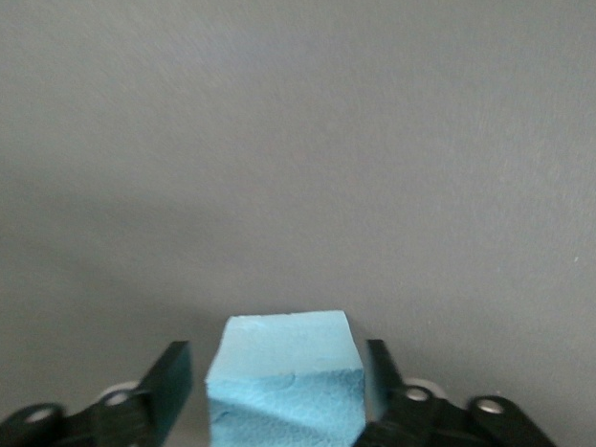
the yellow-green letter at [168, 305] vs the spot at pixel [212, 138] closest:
Yellow-green letter not visible.
camera proximity the spot at pixel [105, 57] vs the spot at pixel [437, 422]:
spot at pixel [437, 422]
the spot at pixel [258, 222] z-depth (centimeters):
18.9
